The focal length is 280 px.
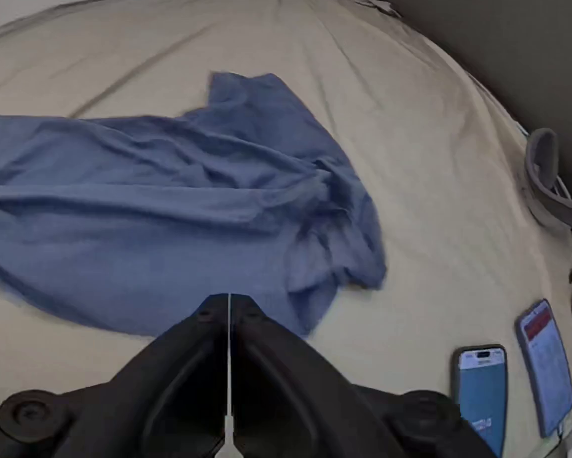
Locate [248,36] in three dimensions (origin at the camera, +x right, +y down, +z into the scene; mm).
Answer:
(-66, -411, 512)

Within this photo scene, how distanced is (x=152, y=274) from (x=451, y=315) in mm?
276

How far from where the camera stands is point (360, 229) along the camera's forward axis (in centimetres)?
27.5

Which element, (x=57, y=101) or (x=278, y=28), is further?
(x=278, y=28)

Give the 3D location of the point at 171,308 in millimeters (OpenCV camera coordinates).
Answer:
(-88, 66, 209)

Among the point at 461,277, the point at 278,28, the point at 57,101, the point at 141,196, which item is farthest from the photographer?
the point at 278,28

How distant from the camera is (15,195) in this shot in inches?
7.93

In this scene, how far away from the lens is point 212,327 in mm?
89

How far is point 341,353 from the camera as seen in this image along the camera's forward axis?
21.6 centimetres

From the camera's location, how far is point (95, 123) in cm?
29.1

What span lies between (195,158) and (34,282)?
20.9 cm

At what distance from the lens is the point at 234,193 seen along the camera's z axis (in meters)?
0.268

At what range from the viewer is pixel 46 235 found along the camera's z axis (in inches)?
8.04

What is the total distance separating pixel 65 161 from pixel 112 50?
1.200 feet

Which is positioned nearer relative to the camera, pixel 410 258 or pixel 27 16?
pixel 410 258

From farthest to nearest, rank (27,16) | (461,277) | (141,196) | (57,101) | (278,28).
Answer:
(27,16), (278,28), (57,101), (461,277), (141,196)

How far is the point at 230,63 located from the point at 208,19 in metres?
0.289

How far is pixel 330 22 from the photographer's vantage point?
2.059ft

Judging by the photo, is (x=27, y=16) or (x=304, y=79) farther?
(x=27, y=16)

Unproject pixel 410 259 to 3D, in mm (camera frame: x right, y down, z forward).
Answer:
(125, 33, 270)

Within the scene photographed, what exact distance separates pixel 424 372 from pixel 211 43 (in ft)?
2.047

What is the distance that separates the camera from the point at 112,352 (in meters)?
0.181

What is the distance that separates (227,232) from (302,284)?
0.081 m
